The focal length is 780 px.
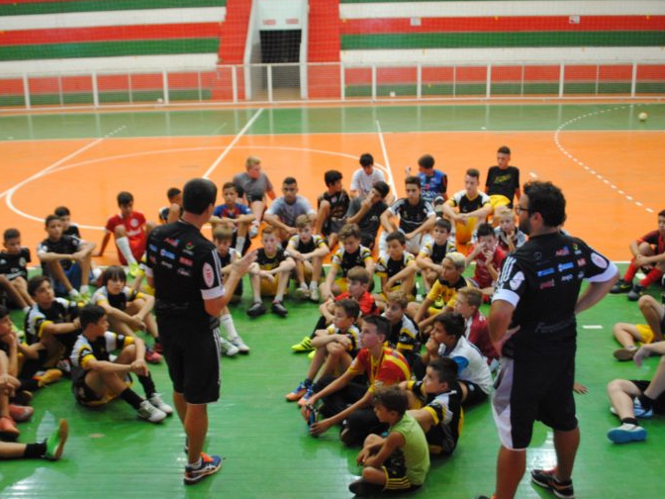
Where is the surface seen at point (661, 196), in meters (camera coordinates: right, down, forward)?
(6.37, -1.03, 15.40)

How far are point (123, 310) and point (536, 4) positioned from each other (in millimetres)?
31429

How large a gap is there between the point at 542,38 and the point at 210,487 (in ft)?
104

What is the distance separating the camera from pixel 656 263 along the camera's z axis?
32.4 feet

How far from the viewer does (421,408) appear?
661 cm

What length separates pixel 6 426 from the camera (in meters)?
6.73

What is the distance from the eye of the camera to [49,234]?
978 centimetres

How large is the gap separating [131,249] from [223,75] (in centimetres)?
2175

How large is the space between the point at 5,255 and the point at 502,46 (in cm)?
2839

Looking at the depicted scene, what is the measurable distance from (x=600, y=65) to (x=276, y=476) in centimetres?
2916

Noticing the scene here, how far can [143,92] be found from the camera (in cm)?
3181

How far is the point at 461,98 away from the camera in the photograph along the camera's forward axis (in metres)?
31.8

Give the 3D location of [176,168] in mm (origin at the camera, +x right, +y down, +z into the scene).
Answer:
(-3793, -1962, 18748)

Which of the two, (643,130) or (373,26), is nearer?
(643,130)

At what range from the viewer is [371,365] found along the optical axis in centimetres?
682

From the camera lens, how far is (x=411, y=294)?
983cm

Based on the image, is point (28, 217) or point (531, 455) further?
point (28, 217)

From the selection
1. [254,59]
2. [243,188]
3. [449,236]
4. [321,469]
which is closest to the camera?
[321,469]

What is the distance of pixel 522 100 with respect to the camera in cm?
3106

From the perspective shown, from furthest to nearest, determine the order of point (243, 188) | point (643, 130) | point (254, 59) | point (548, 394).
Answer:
point (254, 59)
point (643, 130)
point (243, 188)
point (548, 394)

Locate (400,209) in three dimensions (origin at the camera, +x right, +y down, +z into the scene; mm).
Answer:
(953, -568, 11041)

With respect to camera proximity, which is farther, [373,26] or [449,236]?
[373,26]

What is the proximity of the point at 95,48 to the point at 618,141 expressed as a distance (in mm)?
23020
